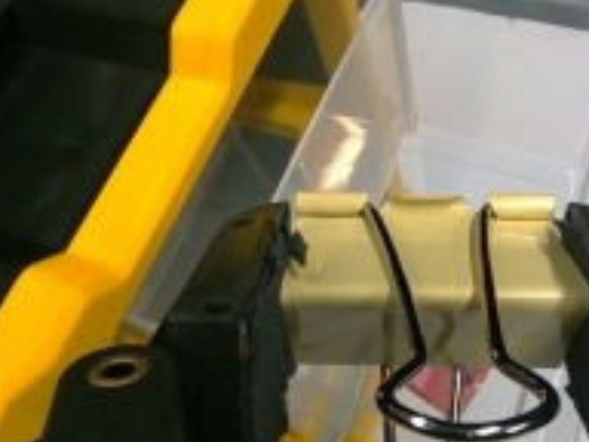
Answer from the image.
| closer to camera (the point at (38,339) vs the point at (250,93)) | the point at (38,339) |
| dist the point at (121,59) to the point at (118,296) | 2.5 inches |
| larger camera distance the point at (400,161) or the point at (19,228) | the point at (400,161) |
